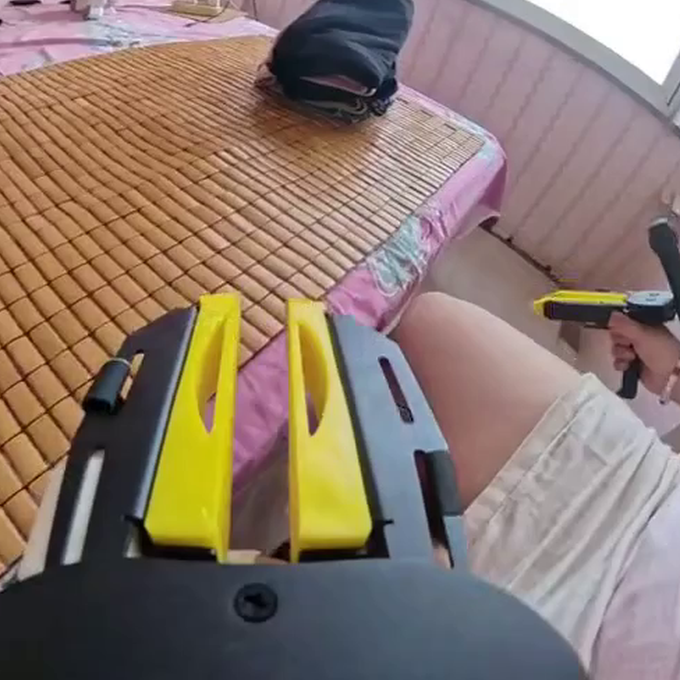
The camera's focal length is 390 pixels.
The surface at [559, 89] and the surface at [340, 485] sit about 2022 millimetres from each other.
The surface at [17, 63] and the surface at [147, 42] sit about 408 millimetres from each other.
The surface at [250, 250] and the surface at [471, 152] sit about 809 millimetres from each other.
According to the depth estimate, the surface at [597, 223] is 1675 millimetres from the camera.
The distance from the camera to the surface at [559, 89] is 1414 millimetres.
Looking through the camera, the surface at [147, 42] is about 864 millimetres away.
